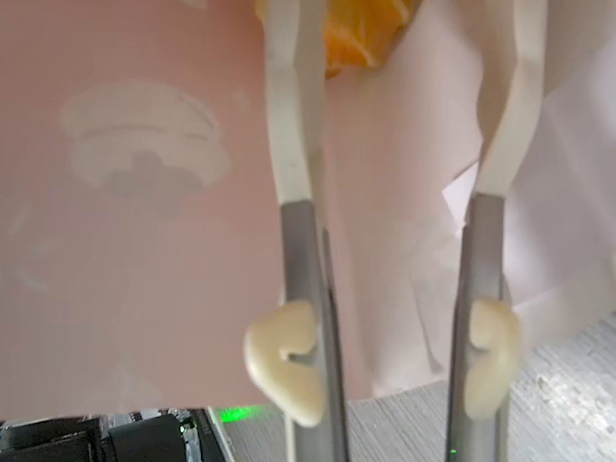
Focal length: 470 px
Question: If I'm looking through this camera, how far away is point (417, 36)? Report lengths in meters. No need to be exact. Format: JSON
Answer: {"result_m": 0.16}

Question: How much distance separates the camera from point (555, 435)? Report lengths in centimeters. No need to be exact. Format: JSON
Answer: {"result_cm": 14}

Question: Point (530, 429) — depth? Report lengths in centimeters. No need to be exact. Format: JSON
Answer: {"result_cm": 14}

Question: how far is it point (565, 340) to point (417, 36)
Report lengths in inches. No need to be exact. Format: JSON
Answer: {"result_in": 4}

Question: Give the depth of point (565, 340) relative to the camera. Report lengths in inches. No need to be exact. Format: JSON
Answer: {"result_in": 5}

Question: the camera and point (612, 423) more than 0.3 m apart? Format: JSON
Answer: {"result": false}

